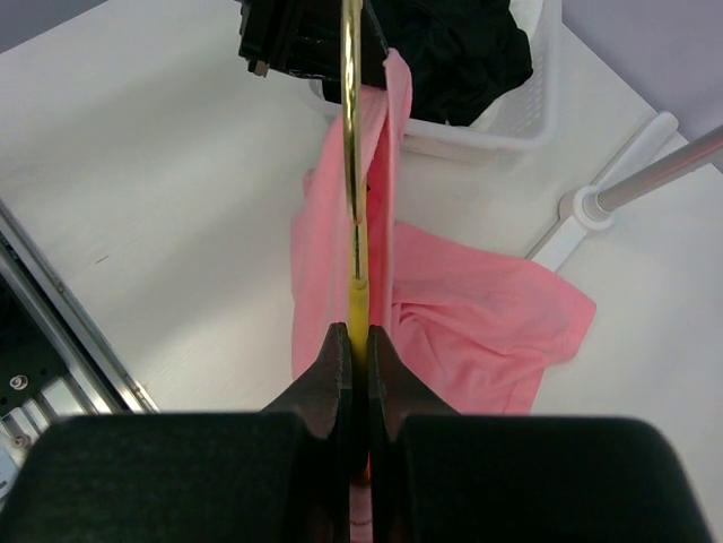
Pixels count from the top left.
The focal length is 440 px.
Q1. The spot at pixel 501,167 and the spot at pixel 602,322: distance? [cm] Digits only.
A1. 21.6

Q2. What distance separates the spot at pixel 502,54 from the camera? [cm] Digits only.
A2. 46.1

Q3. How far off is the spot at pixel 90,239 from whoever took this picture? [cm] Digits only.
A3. 46.0

